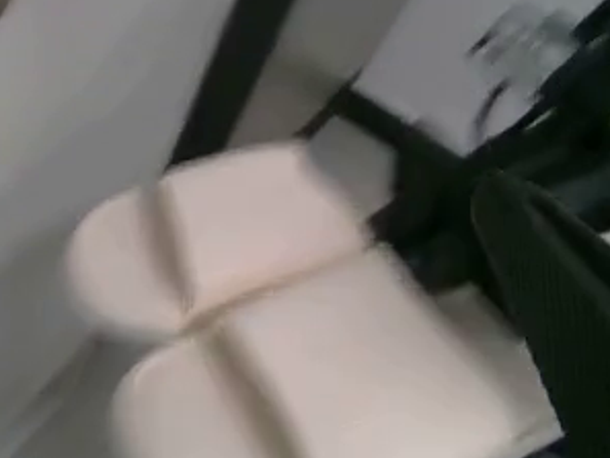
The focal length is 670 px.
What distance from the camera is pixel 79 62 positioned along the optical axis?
0.379m

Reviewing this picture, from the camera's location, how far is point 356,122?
1.441 meters

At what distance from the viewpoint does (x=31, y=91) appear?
1.114 ft

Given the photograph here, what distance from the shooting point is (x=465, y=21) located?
4.592 feet

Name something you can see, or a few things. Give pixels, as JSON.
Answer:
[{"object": "white slippers", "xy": [298, 348]}]

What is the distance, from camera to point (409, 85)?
147.3cm

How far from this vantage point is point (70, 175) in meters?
0.428

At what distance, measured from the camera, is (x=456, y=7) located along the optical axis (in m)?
1.388

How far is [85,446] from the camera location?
0.822 m
